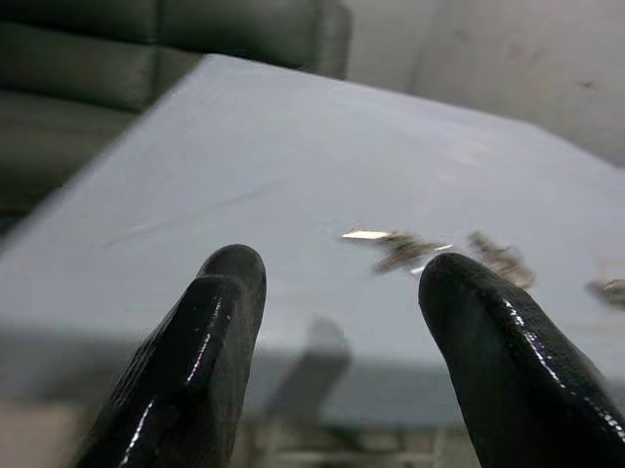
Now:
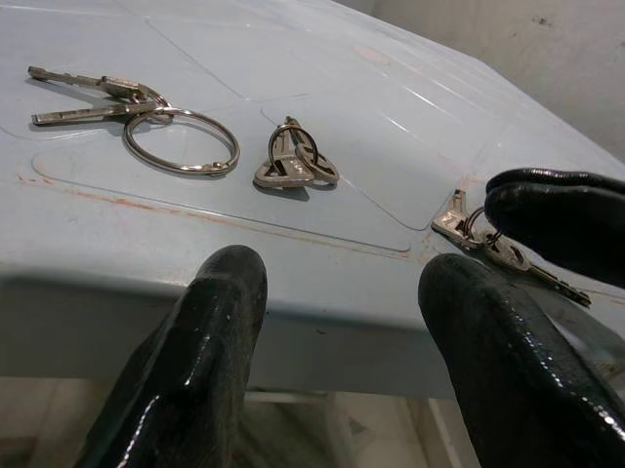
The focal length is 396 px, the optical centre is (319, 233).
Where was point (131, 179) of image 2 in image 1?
hidden
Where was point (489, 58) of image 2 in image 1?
[540, 120]
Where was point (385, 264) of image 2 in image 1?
[613, 336]
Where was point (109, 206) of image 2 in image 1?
hidden
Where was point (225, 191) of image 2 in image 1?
hidden
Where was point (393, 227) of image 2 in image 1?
[597, 308]
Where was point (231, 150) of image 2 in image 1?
hidden
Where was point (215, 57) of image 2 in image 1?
[407, 189]
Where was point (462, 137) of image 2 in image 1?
[581, 219]
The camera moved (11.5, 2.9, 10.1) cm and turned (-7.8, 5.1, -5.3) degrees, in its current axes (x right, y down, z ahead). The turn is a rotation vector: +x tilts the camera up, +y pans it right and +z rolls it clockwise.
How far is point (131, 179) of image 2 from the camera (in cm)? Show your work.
Match in image 1: hidden, so can't triangulate
Estimated depth ≈ 12.3 cm
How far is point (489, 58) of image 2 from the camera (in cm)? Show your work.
Match in image 1: (540, 120)
Lens distortion: small
With the camera's turn undone = (540, 120) rotated by (7.8, -5.1, 5.3) degrees = (516, 86)
Parallax in y = 86 − 58 = 28 px
Pixels from centre = 86 − 233 = -147 px
Depth = (focal length × move down − pixels from centre × move ahead) / parallax = (396 × 2.9 − (-147) × 10.1) / 28 = (1148.4 − (-1484.7)) / 28 = 2633.1 / 28 = 94.0 cm
